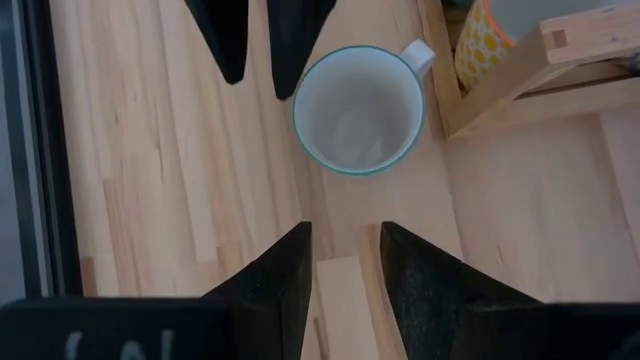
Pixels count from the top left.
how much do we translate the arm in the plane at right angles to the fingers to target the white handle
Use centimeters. 5.4 cm right; 6.2 cm up
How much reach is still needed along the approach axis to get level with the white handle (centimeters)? 13.6 cm
